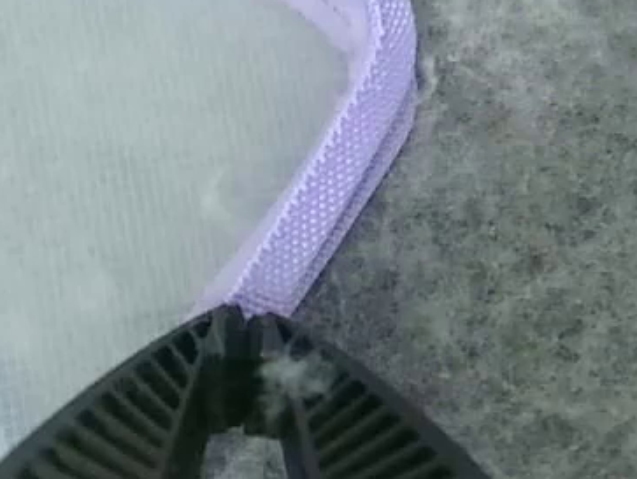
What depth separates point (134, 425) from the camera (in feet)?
0.342

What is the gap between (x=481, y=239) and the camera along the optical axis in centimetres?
14.2

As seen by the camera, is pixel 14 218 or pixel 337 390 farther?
pixel 14 218

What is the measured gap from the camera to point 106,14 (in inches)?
6.01

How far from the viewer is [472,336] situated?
140 millimetres

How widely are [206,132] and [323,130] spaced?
0.073 feet

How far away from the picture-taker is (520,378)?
0.138 metres

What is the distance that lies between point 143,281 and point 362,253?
4.0 cm

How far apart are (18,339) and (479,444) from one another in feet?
0.275

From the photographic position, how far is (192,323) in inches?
4.85

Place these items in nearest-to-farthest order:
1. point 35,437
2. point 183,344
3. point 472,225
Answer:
point 35,437, point 183,344, point 472,225

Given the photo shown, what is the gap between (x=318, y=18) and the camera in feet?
0.493

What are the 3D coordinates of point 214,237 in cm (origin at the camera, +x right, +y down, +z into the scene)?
(-1.9, 0.0, 14.5)

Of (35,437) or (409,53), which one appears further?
(409,53)

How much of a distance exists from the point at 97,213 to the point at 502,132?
7.7 cm

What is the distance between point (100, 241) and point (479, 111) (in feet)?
0.244

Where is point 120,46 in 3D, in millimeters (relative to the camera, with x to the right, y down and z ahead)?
(-39, -38, 152)

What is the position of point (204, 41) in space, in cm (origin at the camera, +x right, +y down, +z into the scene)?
(-2.2, -3.8, 15.1)

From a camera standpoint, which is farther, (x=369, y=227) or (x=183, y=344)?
(x=369, y=227)

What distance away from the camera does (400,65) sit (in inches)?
5.43

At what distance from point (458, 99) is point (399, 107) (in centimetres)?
1.4

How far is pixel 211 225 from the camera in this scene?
146 millimetres

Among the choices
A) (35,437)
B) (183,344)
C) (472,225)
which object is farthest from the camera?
(472,225)
